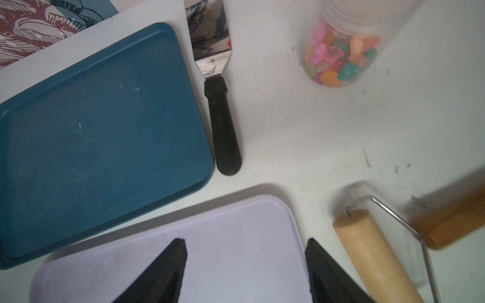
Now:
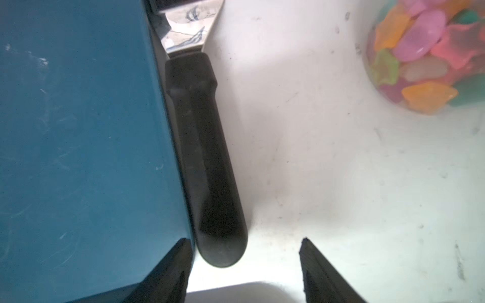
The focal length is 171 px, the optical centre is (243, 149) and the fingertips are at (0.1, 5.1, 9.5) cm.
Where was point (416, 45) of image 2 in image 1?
[316, 57]
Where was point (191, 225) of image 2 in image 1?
[212, 154]
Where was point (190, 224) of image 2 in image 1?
[211, 154]
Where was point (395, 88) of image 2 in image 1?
[317, 77]
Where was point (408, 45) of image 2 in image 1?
[314, 58]
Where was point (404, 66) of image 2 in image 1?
[316, 66]
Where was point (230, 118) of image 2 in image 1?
[235, 105]
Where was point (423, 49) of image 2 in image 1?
[319, 58]
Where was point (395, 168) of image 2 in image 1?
[326, 116]
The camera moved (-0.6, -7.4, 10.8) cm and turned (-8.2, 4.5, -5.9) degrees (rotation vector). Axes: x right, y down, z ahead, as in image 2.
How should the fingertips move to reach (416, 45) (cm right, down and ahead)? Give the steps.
In image 1: (316, 57)
Lens distortion: small
Corrected for the turn = (316, 57) rotated by (8.2, -4.5, 5.9) degrees = (317, 35)
Parallax in x = 317 − 416 = -99 px
Pixels from centre = 317 − 243 = 74 px
Depth = (focal length × move right − pixels from centre × move ahead) / parallax = (171 × (-0.6) − 74 × 10.8) / (-99) = (-102.6 − 799.2) / (-99) = -901.8 / (-99) = 9.1 cm
Right of the camera ≈ 9.3 cm
Down from the camera ≈ -5.2 cm
Offset = (right, down, depth) − fingertips = (9.3, -5.2, 9.1) − (0.1, 5.1, 9.5) = (9.2, -10.3, -0.4) cm
Between the fingers? no
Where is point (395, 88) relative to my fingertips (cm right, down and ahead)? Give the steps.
In image 1: (317, 77)
Lens distortion: small
Corrected for the turn = (317, 77) rotated by (8.2, -4.5, 5.9) degrees = (315, 57)
Parallax in x = 315 − 395 = -80 px
Pixels from centre = 315 − 243 = 72 px
Depth = (focal length × move right − pixels from centre × move ahead) / parallax = (171 × (-0.6) − 72 × 10.8) / (-80) = (-102.6 − 777.6) / (-80) = -880.2 / (-80) = 11.0 cm
Right of the camera ≈ 9.8 cm
Down from the camera ≈ -3.7 cm
Offset = (right, down, depth) − fingertips = (9.8, -3.7, 11.0) − (0.1, 5.1, 9.5) = (9.7, -8.8, 1.5) cm
Between the fingers? no
